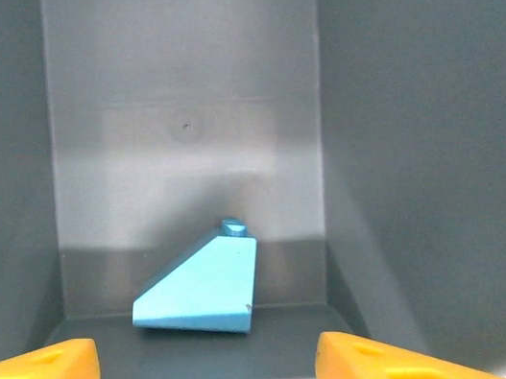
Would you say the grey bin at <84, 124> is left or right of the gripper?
Looks like left.

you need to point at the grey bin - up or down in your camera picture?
In the picture, up.

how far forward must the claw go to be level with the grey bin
10.6 centimeters forward.

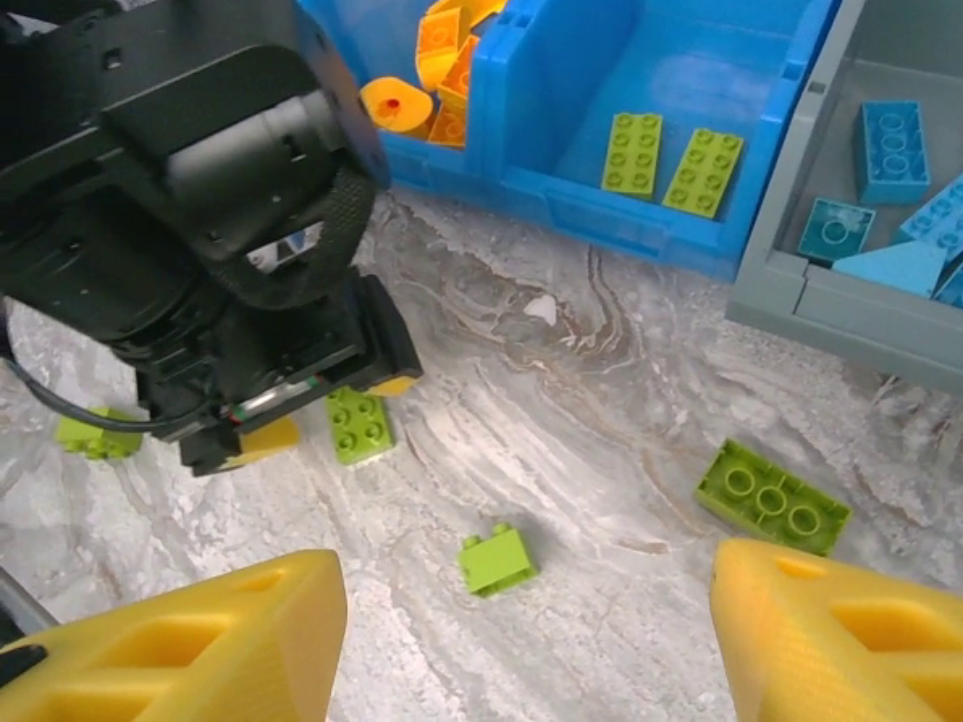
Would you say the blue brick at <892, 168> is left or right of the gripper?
Looks like right.

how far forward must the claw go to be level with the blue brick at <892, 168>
30.4 centimeters forward.

